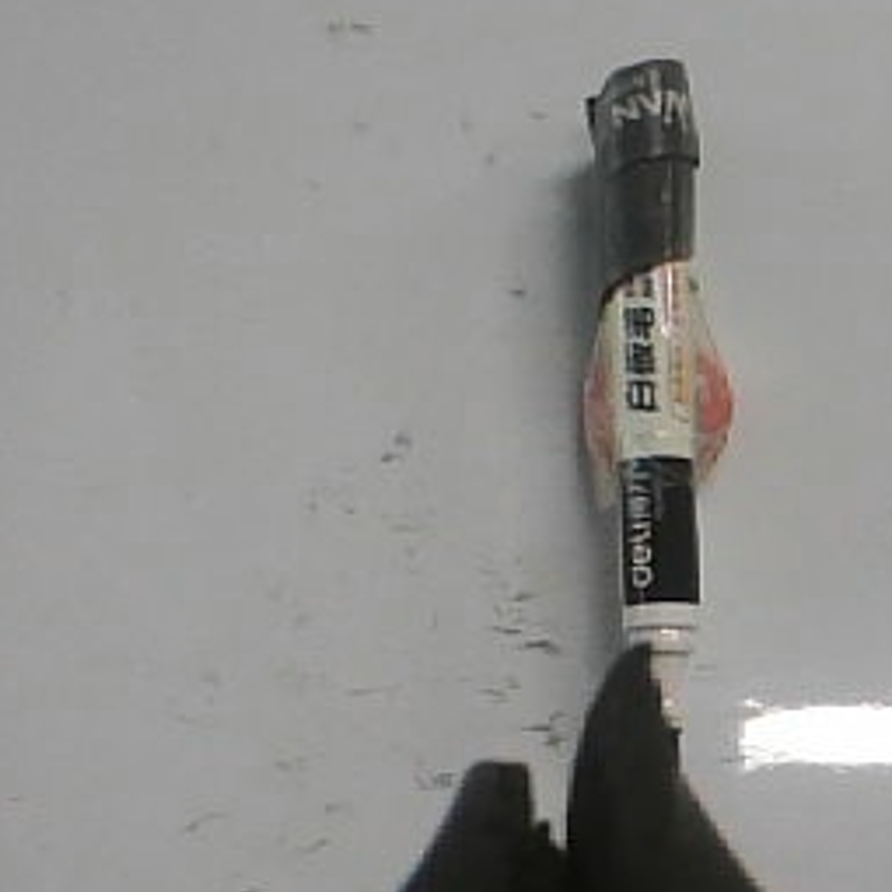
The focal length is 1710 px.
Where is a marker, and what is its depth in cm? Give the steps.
Position in the image: (659, 397)
Opposite edges: (585, 393), (729, 393)
Span in pixels = 729 - 585 = 144 px
Physical span ≈ 2.8 cm
Depth = focal length × physical span / span in pixels = 1710 × 2.8 / 144 = 33.2 cm
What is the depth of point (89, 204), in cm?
35.7
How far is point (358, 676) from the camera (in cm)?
33.7
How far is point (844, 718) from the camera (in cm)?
33.2
